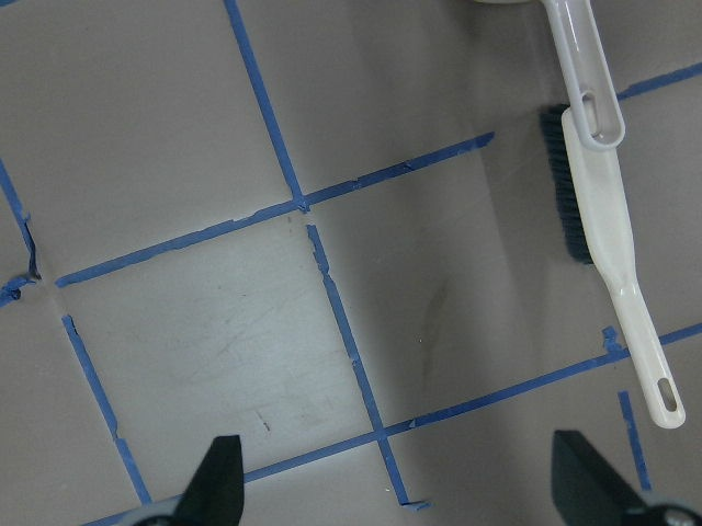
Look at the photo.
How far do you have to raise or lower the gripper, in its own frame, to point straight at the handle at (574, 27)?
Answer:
212 mm up
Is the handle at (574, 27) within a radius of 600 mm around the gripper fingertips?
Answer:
Yes
